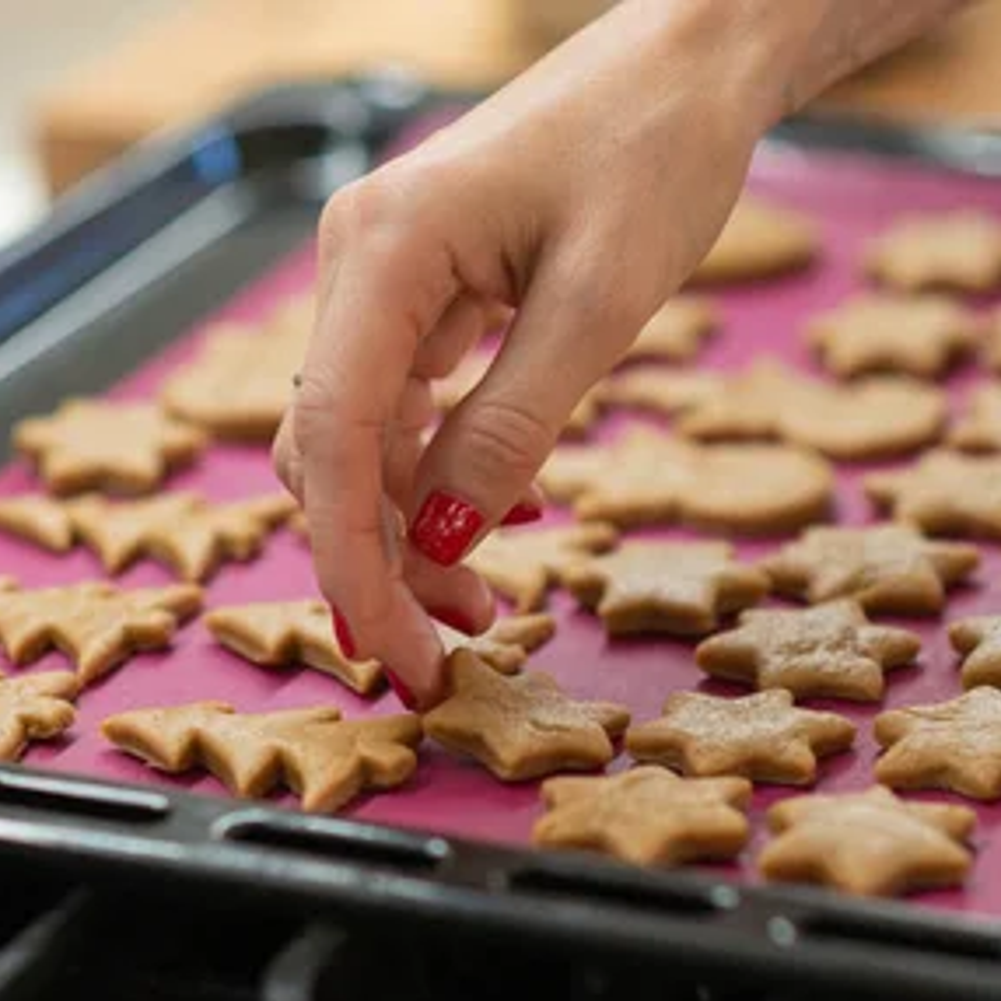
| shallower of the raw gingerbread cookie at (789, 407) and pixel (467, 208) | pixel (467, 208) |
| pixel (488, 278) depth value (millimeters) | 803 |
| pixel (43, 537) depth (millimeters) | 908 |
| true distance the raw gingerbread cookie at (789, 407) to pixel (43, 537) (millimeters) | 181 |
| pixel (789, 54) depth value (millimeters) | 855 |
